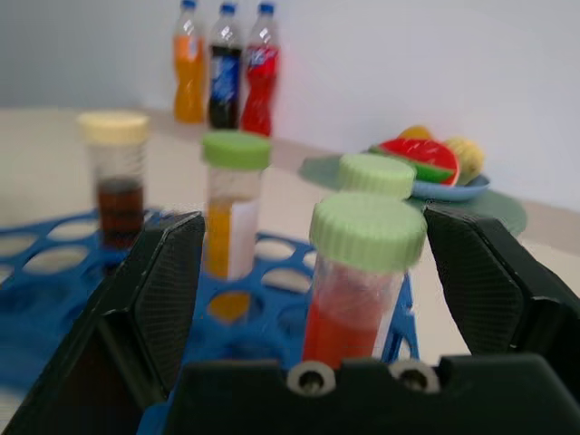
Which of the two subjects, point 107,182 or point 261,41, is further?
point 261,41

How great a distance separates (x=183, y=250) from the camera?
8.5 centimetres

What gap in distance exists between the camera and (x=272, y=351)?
156 mm

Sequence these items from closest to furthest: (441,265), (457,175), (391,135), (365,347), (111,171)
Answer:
1. (441,265)
2. (365,347)
3. (111,171)
4. (457,175)
5. (391,135)

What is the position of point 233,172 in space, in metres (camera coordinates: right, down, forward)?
(-0.025, -0.022, 0.175)

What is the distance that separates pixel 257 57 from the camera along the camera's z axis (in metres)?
0.671

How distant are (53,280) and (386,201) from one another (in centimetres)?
16.5

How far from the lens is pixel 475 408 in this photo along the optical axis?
0.043 metres

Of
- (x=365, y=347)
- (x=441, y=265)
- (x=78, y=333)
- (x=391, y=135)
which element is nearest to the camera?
(x=78, y=333)

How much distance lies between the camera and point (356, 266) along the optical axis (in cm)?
10.2

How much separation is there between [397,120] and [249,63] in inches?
11.72

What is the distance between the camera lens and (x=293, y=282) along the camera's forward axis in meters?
0.225

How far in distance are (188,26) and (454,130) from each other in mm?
554

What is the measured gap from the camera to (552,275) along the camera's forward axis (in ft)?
0.212

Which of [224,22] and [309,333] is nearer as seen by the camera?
[309,333]

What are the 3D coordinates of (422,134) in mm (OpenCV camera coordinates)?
(223, -133, 580)

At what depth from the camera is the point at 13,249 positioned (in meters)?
0.214

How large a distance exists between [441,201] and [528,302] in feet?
1.508

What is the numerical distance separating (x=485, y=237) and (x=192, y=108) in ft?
2.613

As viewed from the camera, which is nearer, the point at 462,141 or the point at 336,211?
the point at 336,211

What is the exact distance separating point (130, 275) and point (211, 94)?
0.740 meters

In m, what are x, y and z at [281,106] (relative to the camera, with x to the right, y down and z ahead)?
(-0.008, -0.225, 0.734)

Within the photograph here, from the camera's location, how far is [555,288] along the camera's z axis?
2.42 inches
